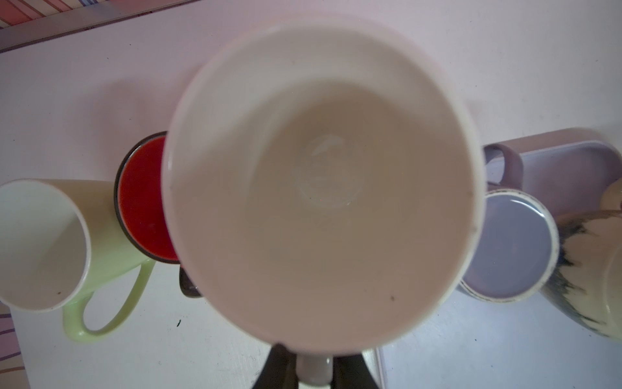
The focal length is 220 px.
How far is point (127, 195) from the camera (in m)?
0.163
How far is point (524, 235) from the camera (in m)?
0.147
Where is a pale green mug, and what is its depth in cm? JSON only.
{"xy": [55, 237], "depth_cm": 18.3}
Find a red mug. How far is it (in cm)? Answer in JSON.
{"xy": [139, 209], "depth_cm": 17.1}
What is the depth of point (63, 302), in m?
0.143
